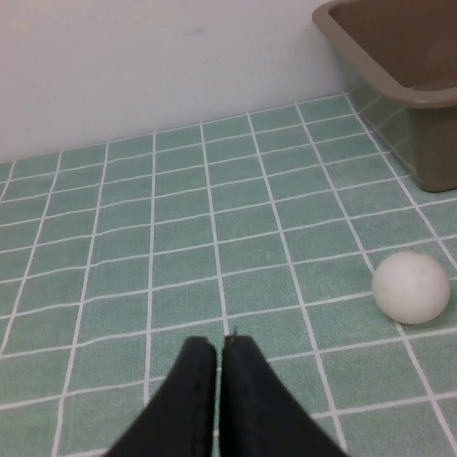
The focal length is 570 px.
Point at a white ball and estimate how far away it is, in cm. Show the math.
Position in the image: (410, 278)
Endpoints: (377, 304), (445, 270)
Size in the image = √((445 − 377)² + (304 − 270)²) = 76 px
True size ≈ 4.0 cm
Depth = focal length × true size ÷ size in the image = 570 × 4.0 ÷ 76 = 30.0 cm
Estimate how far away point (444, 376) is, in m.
0.286
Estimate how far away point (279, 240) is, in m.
0.393
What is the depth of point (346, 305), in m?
0.335
